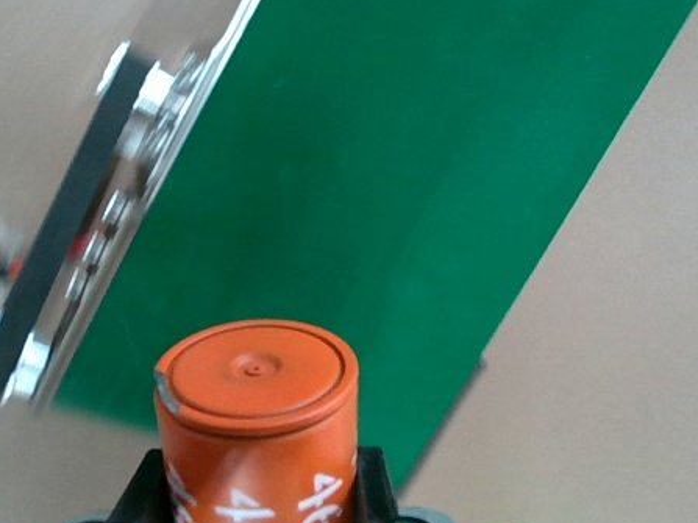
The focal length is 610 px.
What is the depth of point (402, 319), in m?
0.232
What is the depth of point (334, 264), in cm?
21.6
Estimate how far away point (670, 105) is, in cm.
33.1
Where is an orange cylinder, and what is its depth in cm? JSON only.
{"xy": [255, 394], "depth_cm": 12.4}
